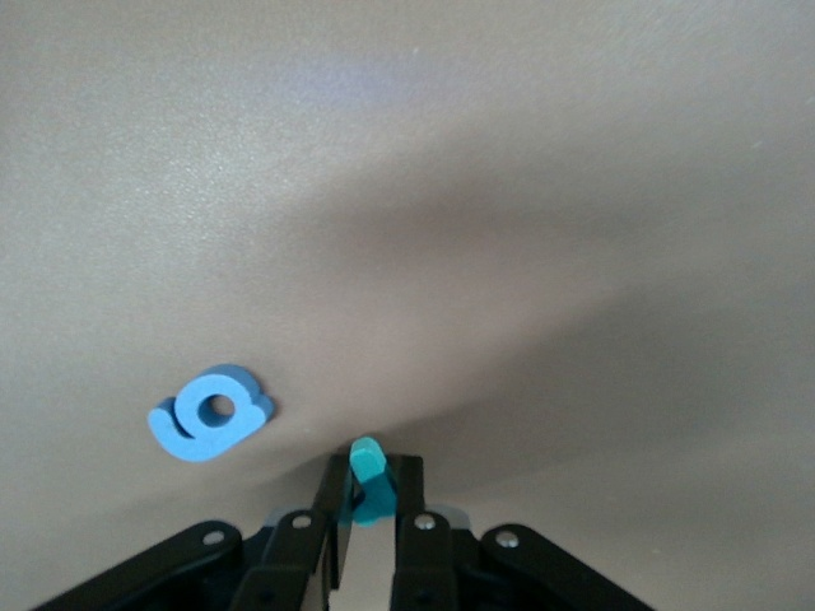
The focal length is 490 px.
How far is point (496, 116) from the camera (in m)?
0.141
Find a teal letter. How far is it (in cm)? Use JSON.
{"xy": [367, 466], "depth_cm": 15.0}
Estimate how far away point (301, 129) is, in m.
0.141
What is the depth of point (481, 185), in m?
0.145
